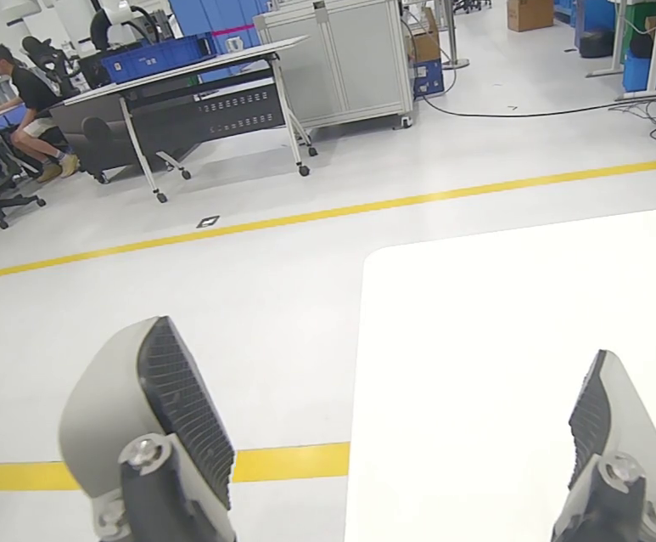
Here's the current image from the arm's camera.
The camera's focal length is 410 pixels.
Q1. Range to the spot at (187, 222)? Roughly is fine.
A1. 2.7 metres

Q2. Estimate depth: the spot at (578, 195). Roughly is fine.
A2. 1.8 metres

Q3. Checking: how far is the spot at (653, 138) from my camera right now? Roughly is fine.
A3. 2.1 metres

Q4. what's the real distance the spot at (653, 138) to the spot at (578, 195)
Roughly is fine.
A4. 0.8 metres

Q5. How far into the scene is the spot at (300, 15), counting from the camera? Roughly is fine.
A5. 2.9 metres

